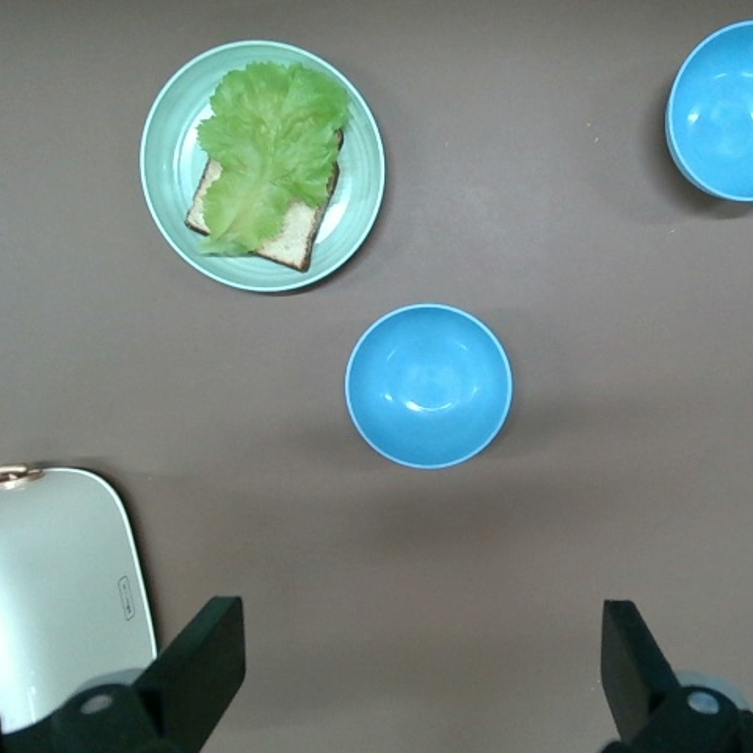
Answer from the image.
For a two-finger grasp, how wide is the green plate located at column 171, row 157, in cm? My estimate is 20.0cm.
